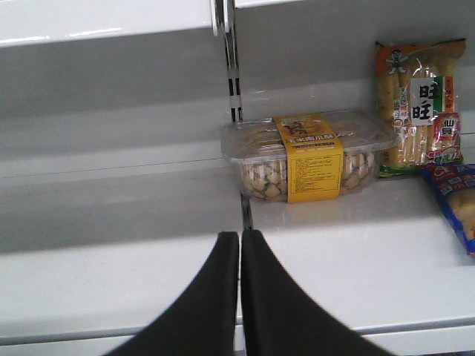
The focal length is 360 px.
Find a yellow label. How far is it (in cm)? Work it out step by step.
Position in the image: (314, 147)
Edges: (287, 160), (342, 151)
Size in pixels = sqrt((342 - 287)**2 + (160 - 151)**2) = 56 px
Physical size ~ 7.2 cm
Depth = focal length * physical size / size in pixels = 360 * 7.2 / 56 = 46.3 cm
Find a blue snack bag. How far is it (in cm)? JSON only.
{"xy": [450, 181], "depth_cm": 48.4}
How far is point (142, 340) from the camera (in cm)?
6.0
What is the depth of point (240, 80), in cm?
59.5
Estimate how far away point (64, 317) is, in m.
0.38
